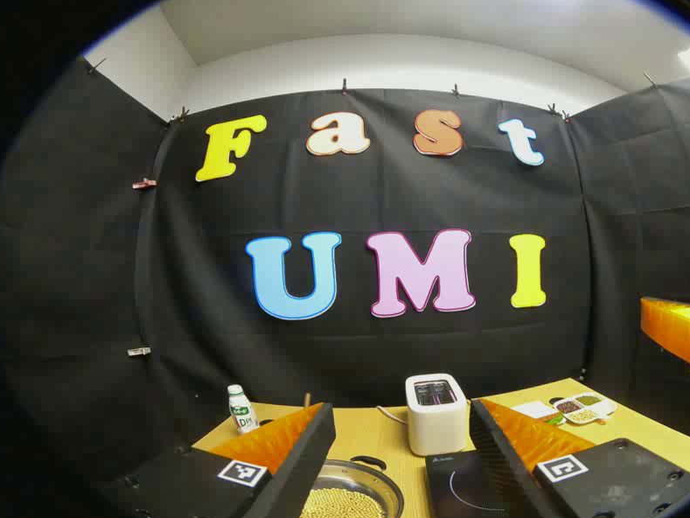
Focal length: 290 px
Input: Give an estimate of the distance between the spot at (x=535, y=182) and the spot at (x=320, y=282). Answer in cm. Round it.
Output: 95 cm
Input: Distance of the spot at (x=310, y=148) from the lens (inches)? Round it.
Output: 40 in
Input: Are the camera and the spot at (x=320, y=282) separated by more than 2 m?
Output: no
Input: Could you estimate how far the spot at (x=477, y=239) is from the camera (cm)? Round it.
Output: 90 cm
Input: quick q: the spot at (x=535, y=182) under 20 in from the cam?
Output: no
